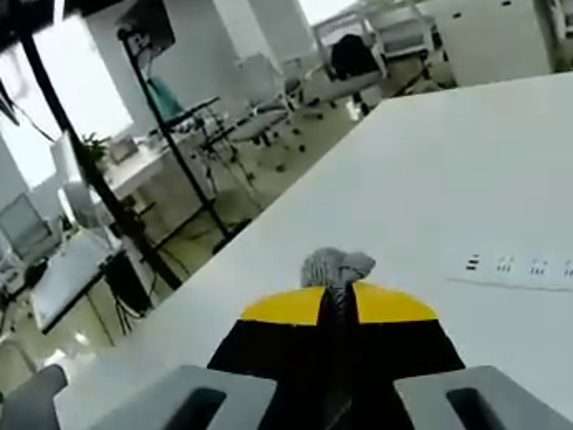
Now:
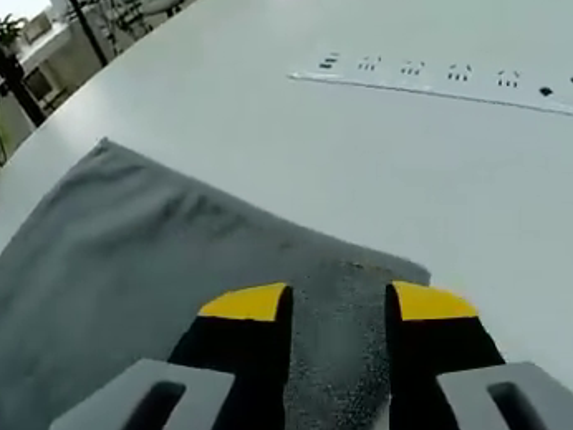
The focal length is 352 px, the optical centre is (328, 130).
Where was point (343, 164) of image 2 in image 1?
[501, 356]
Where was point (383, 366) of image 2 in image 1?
out of view
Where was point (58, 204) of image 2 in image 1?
hidden
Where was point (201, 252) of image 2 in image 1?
hidden
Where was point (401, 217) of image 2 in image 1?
[542, 388]
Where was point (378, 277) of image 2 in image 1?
hidden
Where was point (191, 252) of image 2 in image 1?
hidden
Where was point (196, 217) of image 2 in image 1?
hidden
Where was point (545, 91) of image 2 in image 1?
out of view
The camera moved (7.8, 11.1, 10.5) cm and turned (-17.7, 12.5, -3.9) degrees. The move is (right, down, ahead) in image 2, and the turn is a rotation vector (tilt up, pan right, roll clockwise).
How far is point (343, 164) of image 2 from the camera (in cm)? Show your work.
Same point in image 1: (501, 356)
Lens distortion: too large to triangulate
Depth by eye ≈ 23.4 cm
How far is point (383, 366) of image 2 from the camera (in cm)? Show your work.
Same point in image 1: out of view, so can't triangulate
Depth by eye ≈ 12.9 cm
